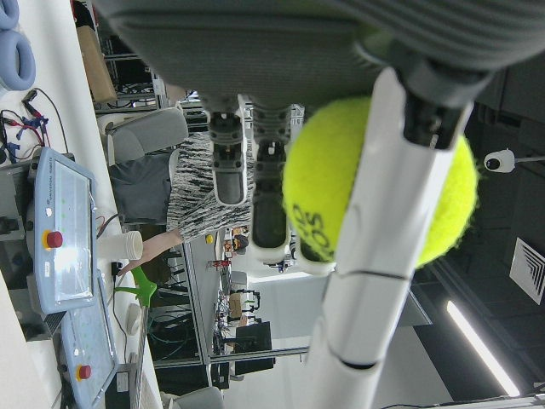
(1) Estimate depth: the ball seen at x=328, y=175. Give it in mm. Use a full sentence.
Solution: From the viewpoint of this photo, the ball seen at x=328, y=175 is 96 millimeters away.
(2) How far is it from the ball seen at x=328, y=175 over to the surface at x=324, y=60 in mm? Use a full sentence.
Solution: The vector from the ball seen at x=328, y=175 to the surface at x=324, y=60 has a length of 27 millimeters.
(3) Estimate the distance from the camera to the surface at x=324, y=60. Give it in mm. Tell me briefly.
Solution: The surface at x=324, y=60 is at a depth of 83 millimeters.
(4) I'd like to know which is nearer the camera: the surface at x=65, y=66 or the surface at x=76, y=233. Use a full sentence.
Solution: Depth-wise, of the surface at x=65, y=66 and the surface at x=76, y=233, the nearer is the surface at x=76, y=233.
(5) depth of the surface at x=8, y=357
Give it in mm. Use a full sentence.
Solution: The image puts the surface at x=8, y=357 at a depth of 584 millimeters.
(6) Please estimate how far the surface at x=69, y=105 lies from the surface at x=8, y=357. Give it in mm. Use a full sentence.
Solution: The straight-line distance between the surface at x=69, y=105 and the surface at x=8, y=357 is 668 millimeters.
